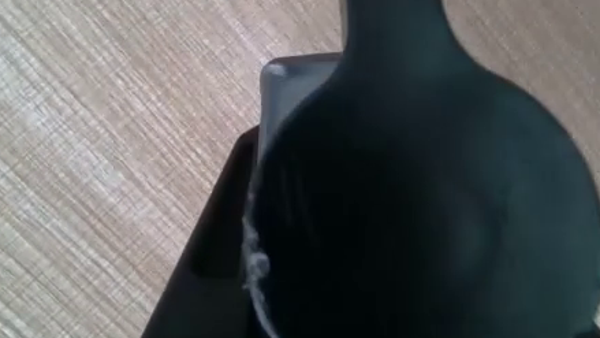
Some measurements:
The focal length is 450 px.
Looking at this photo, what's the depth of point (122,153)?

Roughly 18.6 centimetres.

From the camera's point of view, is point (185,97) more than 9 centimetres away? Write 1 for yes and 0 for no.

1

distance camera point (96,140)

18.4 centimetres from the camera.

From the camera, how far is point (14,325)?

I'd estimate 18.3 centimetres.

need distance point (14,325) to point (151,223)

I get 6.8 centimetres.

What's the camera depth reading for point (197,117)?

Looks like 19.2 centimetres.

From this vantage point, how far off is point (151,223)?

Looks like 19.1 centimetres.

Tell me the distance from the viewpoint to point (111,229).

Maybe 18.8 centimetres.

